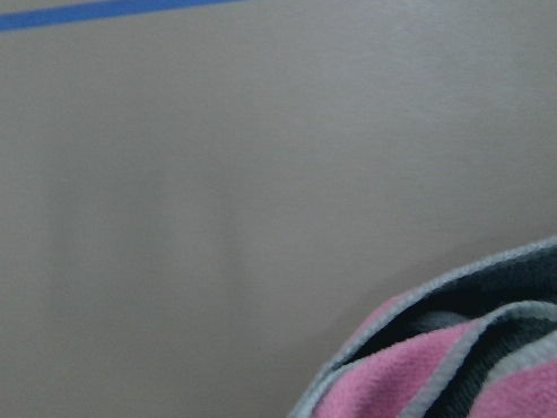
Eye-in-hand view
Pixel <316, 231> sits 211 mm from the camera.
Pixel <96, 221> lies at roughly 222 mm from the camera.
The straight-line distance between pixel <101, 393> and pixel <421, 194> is 148 mm.
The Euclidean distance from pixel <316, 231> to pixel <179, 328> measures 66 mm.
